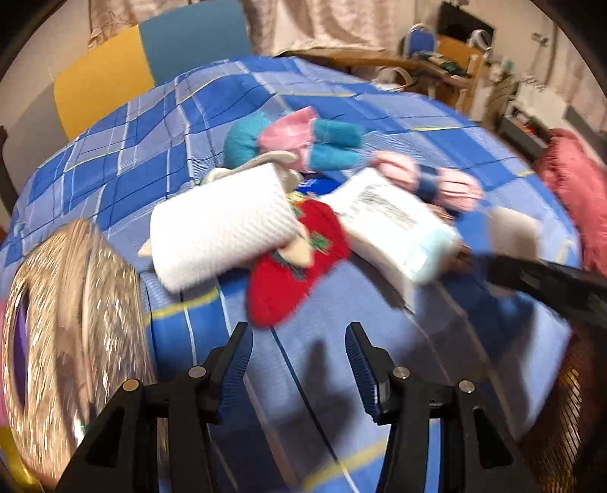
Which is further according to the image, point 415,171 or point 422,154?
point 422,154

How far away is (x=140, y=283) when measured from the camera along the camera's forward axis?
0.554ft

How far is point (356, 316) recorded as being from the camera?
0.163m

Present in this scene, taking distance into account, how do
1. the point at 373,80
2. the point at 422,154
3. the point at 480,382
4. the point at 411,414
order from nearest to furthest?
the point at 411,414 < the point at 480,382 < the point at 422,154 < the point at 373,80

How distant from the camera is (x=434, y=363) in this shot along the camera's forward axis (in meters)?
0.137

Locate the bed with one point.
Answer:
[379, 341]

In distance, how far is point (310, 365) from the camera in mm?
148

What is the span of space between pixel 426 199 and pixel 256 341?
0.202 metres

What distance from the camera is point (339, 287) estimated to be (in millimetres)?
177

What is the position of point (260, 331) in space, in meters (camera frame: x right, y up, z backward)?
(-0.027, -0.048, -0.162)

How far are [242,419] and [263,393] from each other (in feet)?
0.080

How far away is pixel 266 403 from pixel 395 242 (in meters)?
0.142

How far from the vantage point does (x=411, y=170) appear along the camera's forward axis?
19.5 centimetres

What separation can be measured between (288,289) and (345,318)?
0.048 metres

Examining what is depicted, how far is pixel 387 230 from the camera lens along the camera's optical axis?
0.163 metres

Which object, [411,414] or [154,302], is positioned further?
[154,302]

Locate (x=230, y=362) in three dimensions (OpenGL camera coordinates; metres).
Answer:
(-0.026, -0.038, -0.083)

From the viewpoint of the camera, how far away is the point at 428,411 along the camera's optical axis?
0.174 ft
